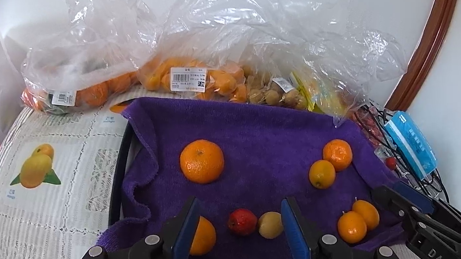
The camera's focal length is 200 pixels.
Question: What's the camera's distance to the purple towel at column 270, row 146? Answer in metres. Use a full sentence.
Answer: Relative to the camera, the purple towel at column 270, row 146 sits at a depth of 0.259 metres.

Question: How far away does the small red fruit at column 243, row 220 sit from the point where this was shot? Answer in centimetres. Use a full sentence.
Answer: The distance from the camera to the small red fruit at column 243, row 220 is 15.8 centimetres.

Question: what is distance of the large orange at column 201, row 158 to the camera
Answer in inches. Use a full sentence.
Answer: Seen from the camera, the large orange at column 201, row 158 lies at a depth of 7.0 inches.

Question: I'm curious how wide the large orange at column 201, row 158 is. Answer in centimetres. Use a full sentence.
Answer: The breadth of the large orange at column 201, row 158 is about 4.2 centimetres.

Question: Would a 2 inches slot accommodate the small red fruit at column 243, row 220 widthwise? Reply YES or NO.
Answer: YES

